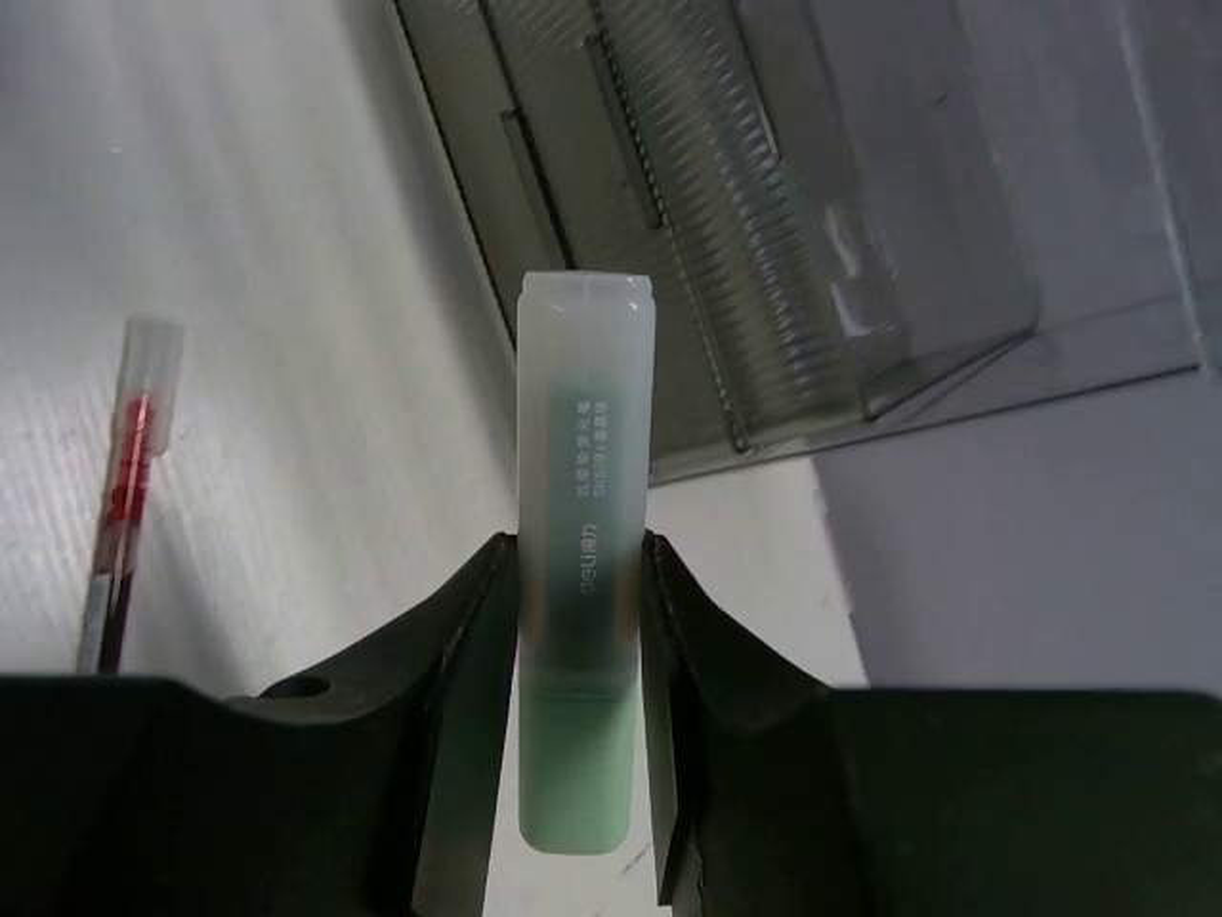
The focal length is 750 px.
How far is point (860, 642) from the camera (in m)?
0.51
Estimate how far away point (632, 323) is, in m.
0.13
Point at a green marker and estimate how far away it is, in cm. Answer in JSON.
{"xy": [583, 323], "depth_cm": 12.4}
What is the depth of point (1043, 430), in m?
0.41
